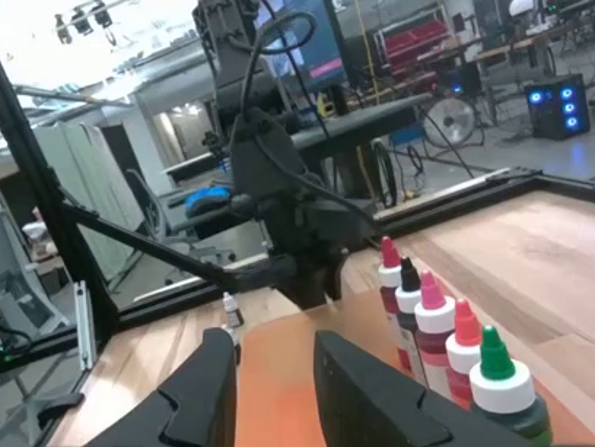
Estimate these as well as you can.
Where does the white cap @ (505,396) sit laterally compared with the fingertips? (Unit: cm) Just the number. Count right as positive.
12

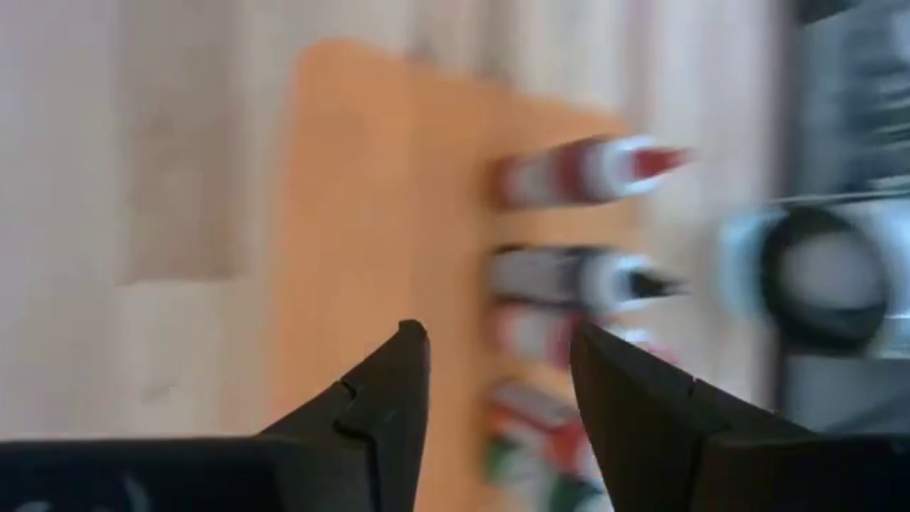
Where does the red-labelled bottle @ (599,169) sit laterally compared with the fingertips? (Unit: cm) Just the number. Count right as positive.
5

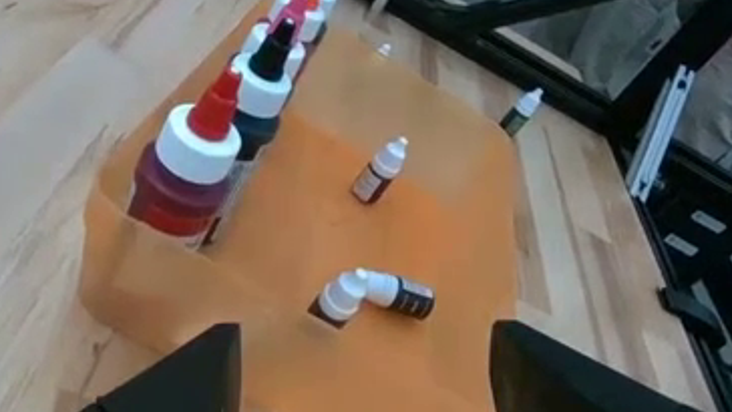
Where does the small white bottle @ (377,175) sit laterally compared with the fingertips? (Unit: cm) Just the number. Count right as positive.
3

